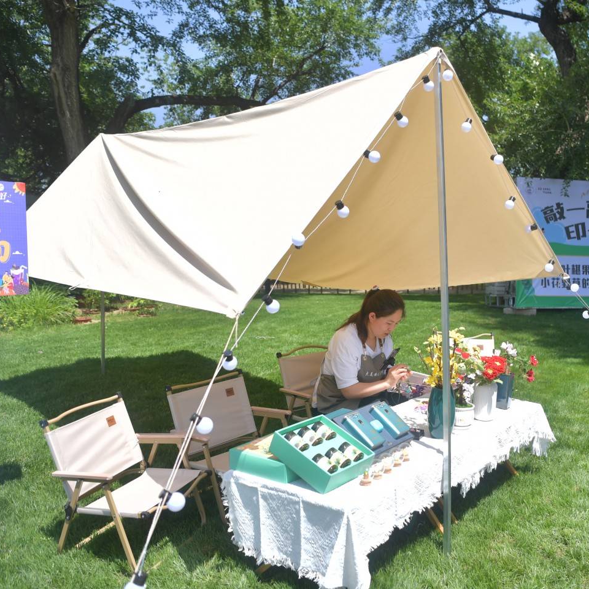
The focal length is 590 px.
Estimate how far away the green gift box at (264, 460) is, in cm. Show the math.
Edges: (229, 468), (289, 469)
Physical span ≈ 25.4 cm
Span in the image = sqrt((289 - 229)^2 + (469 - 468)^2) = 60 px
Depth = focal length * physical span / span in the image = 590 * 25.4 / 60 = 249.8 cm
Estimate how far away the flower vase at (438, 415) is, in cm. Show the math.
Edges: (439, 387), (439, 439)
Physical span ≈ 25.7 cm
Span in the image = 439 - 387 = 52 px
Depth = focal length * physical span / span in the image = 590 * 25.7 / 52 = 291.6 cm
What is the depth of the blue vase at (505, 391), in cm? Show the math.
Edges: (506, 374), (502, 409)
Physical span ≈ 20.4 cm
Span in the image = sqrt((506 - 502)^2 + (409 - 374)^2) = 35 px
Depth = focal length * physical span / span in the image = 590 * 20.4 / 35 = 343.9 cm
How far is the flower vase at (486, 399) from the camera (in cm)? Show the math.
Edges: (485, 384), (483, 421)
Physical span ≈ 20.2 cm
Span in the image = sqrt((485 - 483)^2 + (421 - 384)^2) = 37 px
Depth = focal length * physical span / span in the image = 590 * 20.2 / 37 = 322.1 cm
